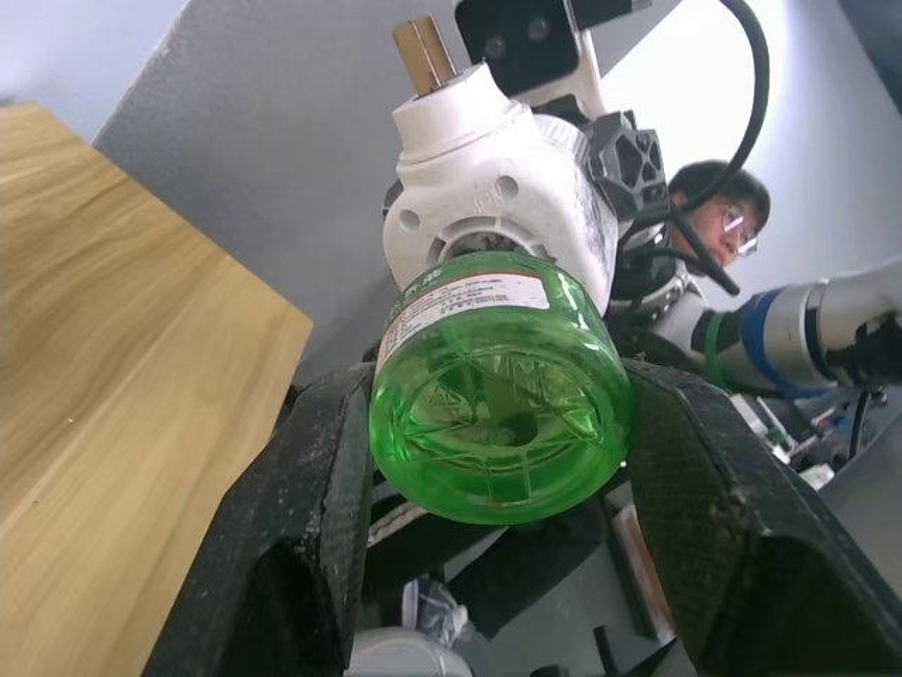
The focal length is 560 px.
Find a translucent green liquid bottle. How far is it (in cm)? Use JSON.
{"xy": [502, 409], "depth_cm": 9.2}
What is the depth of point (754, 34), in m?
0.21
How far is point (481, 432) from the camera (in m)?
0.09
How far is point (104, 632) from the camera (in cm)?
24.3
